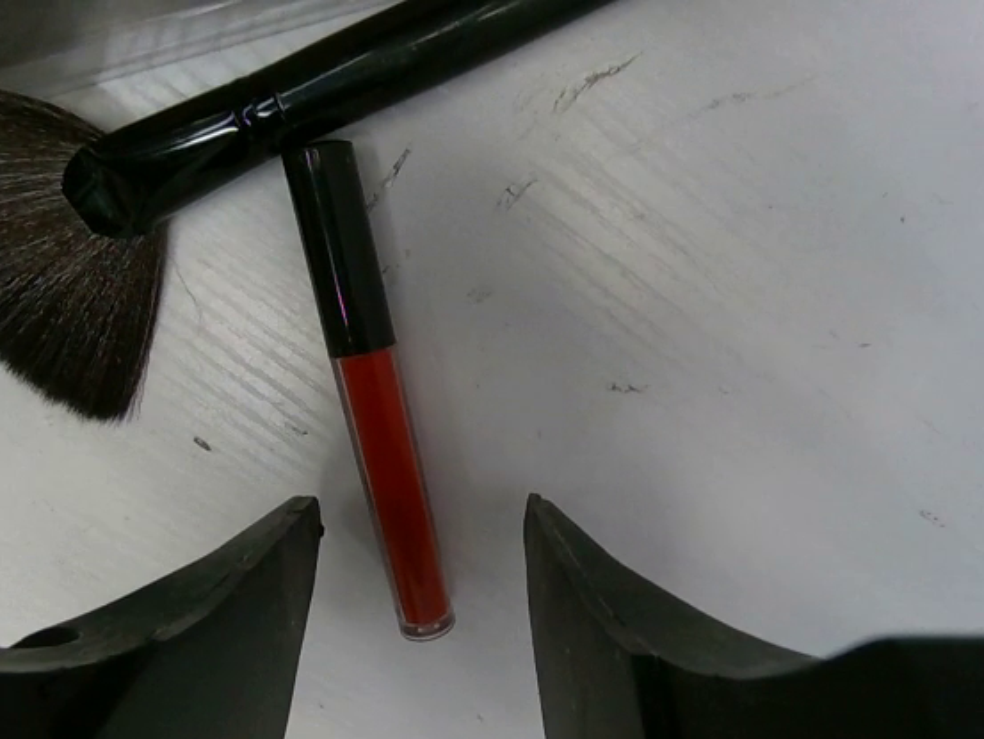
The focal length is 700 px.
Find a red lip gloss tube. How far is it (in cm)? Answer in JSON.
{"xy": [324, 177], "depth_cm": 12.5}
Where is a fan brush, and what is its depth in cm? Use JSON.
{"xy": [18, 214], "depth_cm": 12.8}
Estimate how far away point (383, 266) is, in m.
0.140
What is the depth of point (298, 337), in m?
0.145
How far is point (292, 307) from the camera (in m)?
0.143
